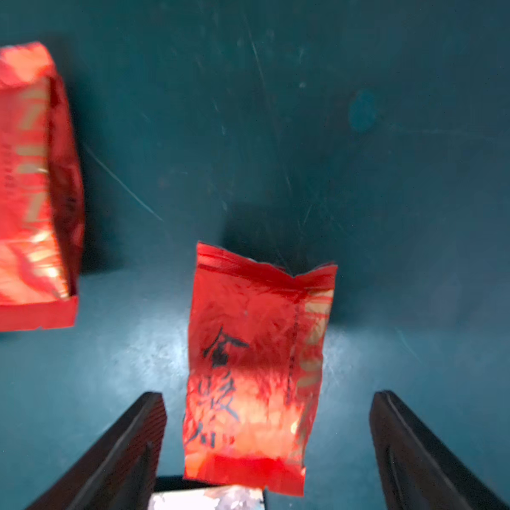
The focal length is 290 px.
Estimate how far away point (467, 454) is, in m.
0.14
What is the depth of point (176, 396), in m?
0.14
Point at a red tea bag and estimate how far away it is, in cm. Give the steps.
Location: (259, 315)
Edges: (235, 483), (266, 264)
Size in pixels = sqrt((266 - 235)^2 + (483 - 264)^2) = 221 px
Physical size ≈ 8.9 cm
Distance from the camera = focal length * physical size / size in pixels = 290 * 8.9 / 221 = 11.7 cm
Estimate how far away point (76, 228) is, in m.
0.12
